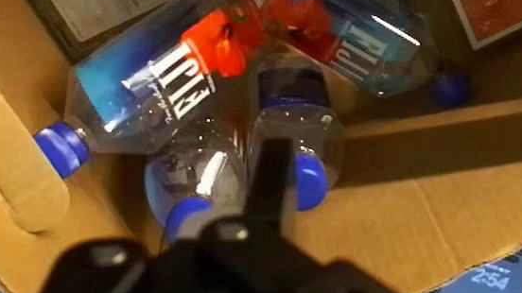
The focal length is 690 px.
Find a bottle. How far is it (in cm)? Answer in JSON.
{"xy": [297, 115], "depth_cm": 46.4}
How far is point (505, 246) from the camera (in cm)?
36.9
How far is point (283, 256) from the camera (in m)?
0.11
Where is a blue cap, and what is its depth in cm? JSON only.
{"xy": [61, 144], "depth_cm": 40.5}
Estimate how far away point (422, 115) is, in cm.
54.8
